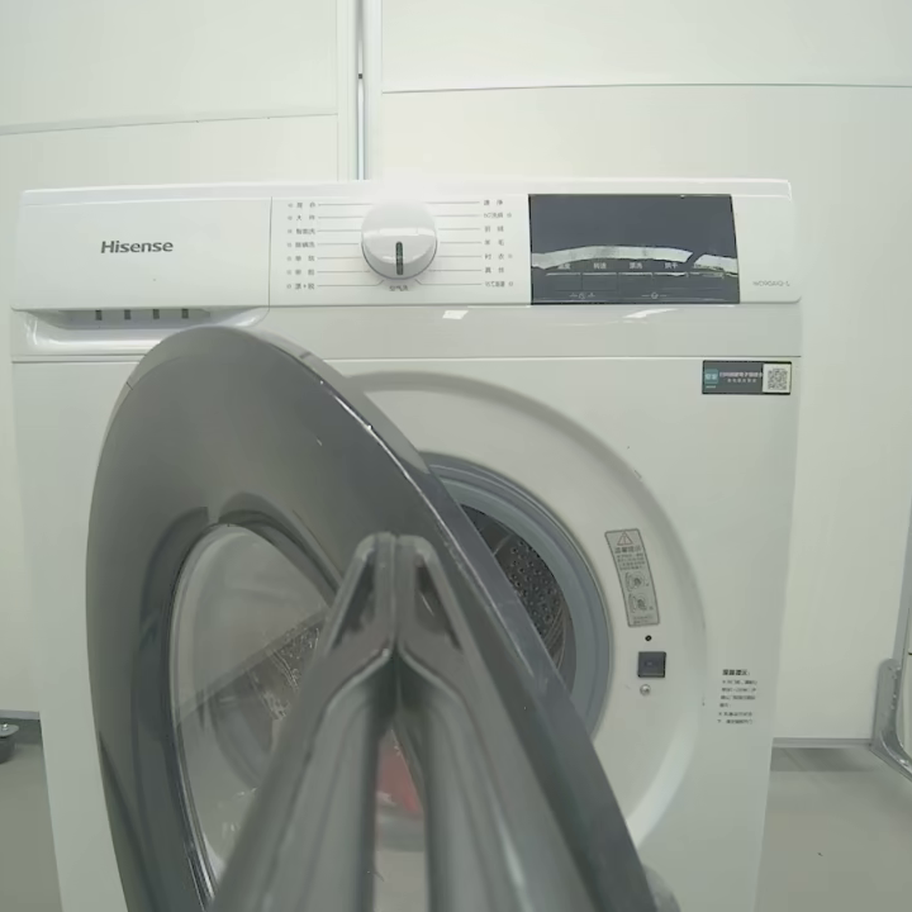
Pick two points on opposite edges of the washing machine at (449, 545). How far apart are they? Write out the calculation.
Actual size ≈ 59.6 cm
Edges: (25, 545), (787, 545)
Apparent size = 787 - 25 = 762 px
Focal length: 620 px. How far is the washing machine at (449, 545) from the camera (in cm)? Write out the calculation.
Depth = focal length · actual size / apparent size = 620 · 59.6 / 762 = 48.5 cm
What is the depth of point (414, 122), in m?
0.958
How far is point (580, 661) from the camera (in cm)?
49.6
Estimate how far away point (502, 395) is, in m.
0.463
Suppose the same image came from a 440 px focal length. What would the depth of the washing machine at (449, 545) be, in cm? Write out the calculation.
Depth = focal length · actual size / apparent size = 440 · 59.6 / 762 = 34.4 cm
